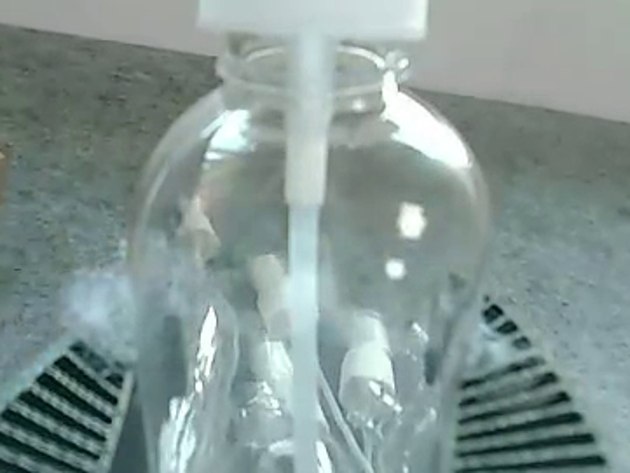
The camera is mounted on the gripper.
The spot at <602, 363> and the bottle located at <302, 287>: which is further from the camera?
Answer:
the spot at <602, 363>
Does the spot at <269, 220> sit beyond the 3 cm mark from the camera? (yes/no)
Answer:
yes
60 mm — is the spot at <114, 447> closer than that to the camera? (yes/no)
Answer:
no
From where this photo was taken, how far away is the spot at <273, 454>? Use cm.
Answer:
roughly 9 cm
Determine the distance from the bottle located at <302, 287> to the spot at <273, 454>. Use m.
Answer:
roughly 0.02 m
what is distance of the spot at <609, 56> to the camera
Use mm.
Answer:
roughly 616 mm
